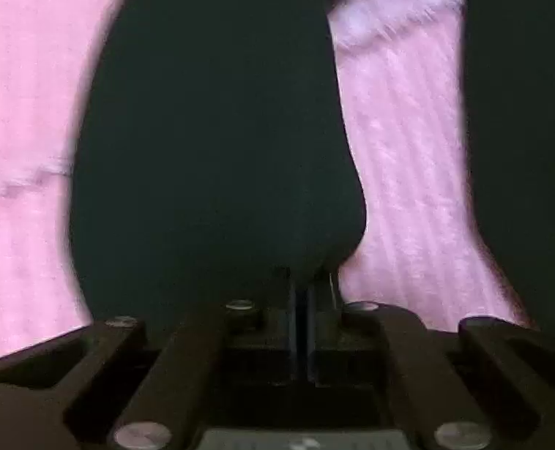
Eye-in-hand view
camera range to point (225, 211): 19.5 cm.
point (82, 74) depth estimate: 22.3 cm.
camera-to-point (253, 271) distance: 18.9 cm.
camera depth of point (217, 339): 9.6 cm.
